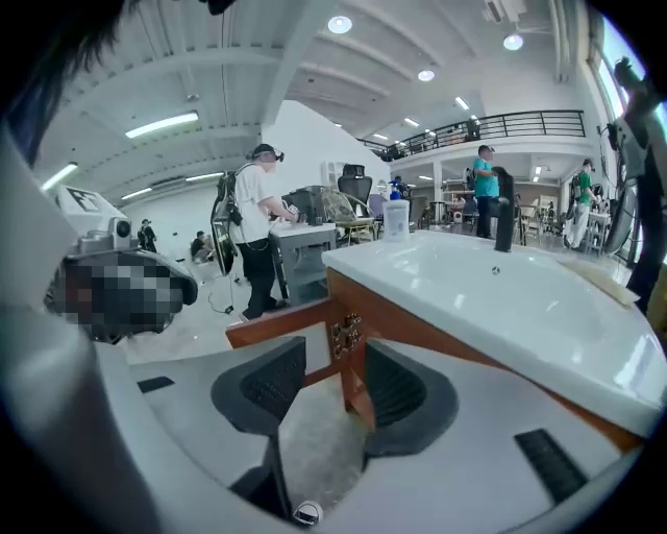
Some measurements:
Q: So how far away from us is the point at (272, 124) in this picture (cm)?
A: around 233.8 cm
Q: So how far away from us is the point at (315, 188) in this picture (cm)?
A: around 262.3 cm
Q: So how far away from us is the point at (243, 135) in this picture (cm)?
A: around 245.1 cm
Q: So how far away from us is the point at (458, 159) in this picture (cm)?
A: around 387.8 cm
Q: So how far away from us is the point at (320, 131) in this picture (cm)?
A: around 328.6 cm
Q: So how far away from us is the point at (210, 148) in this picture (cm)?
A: around 283.2 cm
